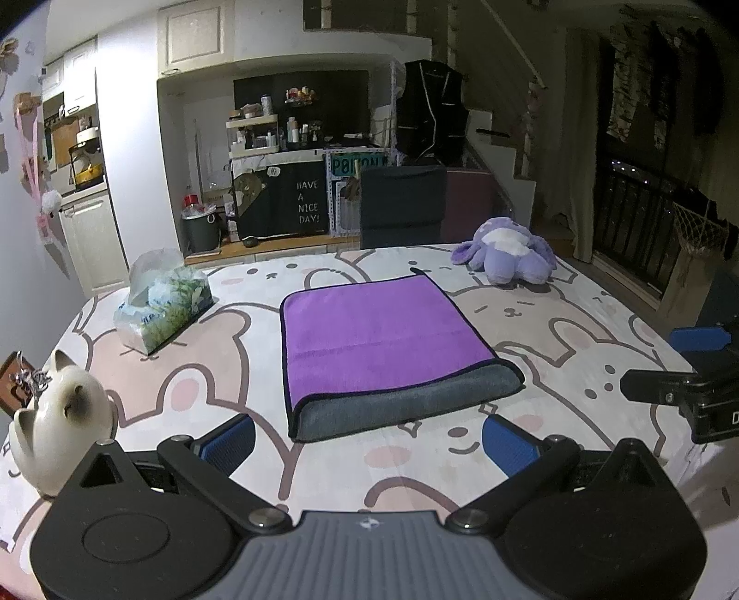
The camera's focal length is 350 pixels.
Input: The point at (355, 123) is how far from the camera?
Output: 215.2 cm
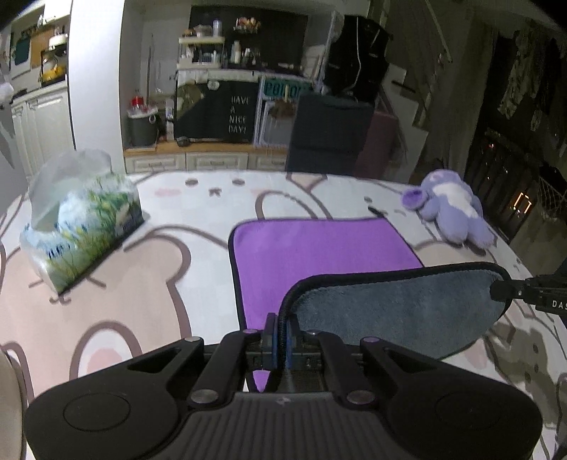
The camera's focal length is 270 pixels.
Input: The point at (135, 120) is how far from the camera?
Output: 153.5 cm
